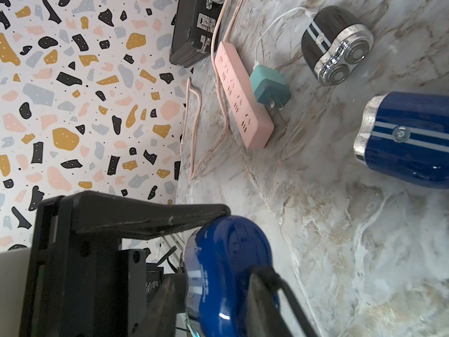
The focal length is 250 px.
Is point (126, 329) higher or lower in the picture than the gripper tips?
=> lower
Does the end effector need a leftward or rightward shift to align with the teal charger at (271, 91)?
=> right
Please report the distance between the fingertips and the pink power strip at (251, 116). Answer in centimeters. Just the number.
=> 26.7
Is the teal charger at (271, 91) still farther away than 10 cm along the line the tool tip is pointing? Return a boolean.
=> true
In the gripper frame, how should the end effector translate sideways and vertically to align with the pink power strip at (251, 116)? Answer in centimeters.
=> 5.1 to the right; 3.0 down
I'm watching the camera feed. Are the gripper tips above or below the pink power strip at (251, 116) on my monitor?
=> below
